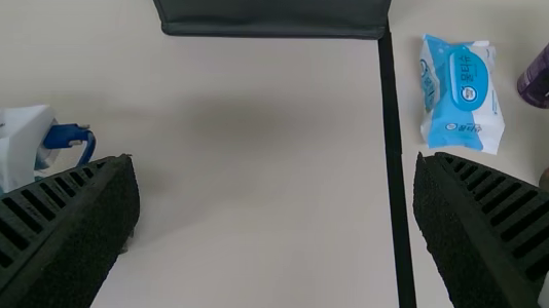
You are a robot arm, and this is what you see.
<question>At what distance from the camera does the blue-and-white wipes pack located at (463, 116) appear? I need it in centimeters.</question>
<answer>44.0cm</answer>
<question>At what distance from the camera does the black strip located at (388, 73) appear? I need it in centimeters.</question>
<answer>52.2cm</answer>
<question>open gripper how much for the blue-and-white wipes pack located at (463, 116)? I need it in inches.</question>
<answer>3.2in</answer>
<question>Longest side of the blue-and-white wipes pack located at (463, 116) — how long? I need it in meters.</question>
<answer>0.122m</answer>
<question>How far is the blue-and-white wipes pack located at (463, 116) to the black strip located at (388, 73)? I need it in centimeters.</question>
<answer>12.1cm</answer>
